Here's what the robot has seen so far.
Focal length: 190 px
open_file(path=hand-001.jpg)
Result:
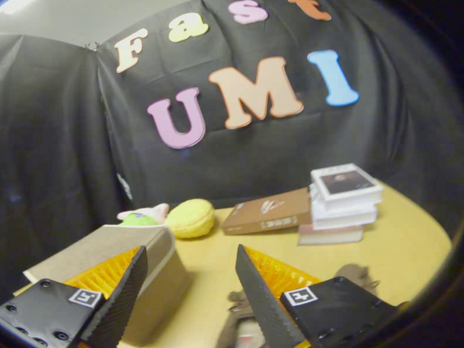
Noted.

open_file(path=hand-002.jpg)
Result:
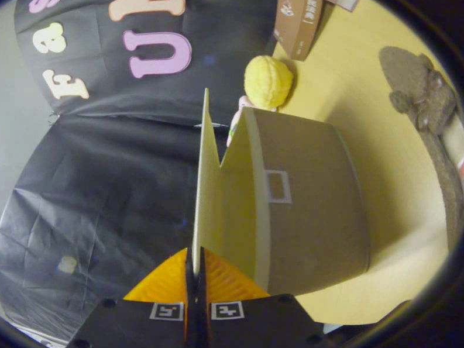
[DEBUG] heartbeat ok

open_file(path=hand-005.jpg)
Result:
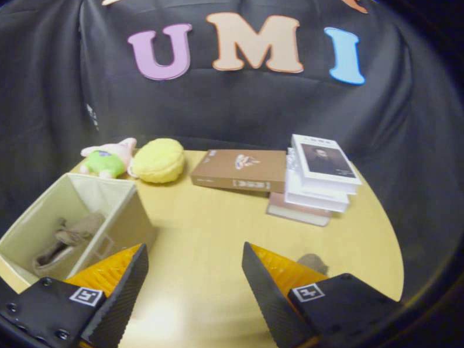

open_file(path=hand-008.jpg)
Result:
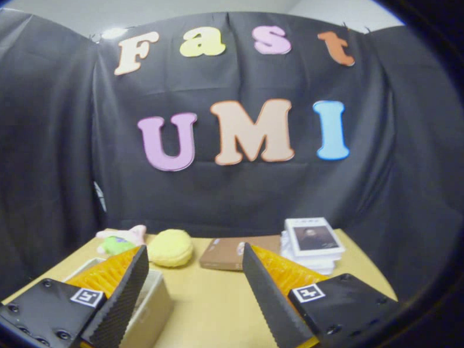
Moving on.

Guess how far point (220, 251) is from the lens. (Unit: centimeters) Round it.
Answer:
60 centimeters
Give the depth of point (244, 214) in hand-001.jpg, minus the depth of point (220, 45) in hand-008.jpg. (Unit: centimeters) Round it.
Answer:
-18 centimeters
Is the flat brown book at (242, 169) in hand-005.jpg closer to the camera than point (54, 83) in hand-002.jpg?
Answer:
yes
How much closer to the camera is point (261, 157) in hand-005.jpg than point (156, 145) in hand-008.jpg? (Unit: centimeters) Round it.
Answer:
31 centimeters
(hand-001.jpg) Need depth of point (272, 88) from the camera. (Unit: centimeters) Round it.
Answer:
76 centimeters
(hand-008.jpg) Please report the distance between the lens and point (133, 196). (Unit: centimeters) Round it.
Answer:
93 centimeters
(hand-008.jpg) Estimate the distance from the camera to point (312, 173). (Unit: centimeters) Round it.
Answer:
85 centimeters
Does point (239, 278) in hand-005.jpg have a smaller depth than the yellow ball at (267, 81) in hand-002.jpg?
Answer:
yes
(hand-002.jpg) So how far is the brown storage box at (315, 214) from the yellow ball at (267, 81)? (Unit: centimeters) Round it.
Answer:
36 centimeters
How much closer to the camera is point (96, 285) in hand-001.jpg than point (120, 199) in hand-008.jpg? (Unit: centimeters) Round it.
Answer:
87 centimeters
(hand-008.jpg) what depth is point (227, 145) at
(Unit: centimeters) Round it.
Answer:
85 centimeters
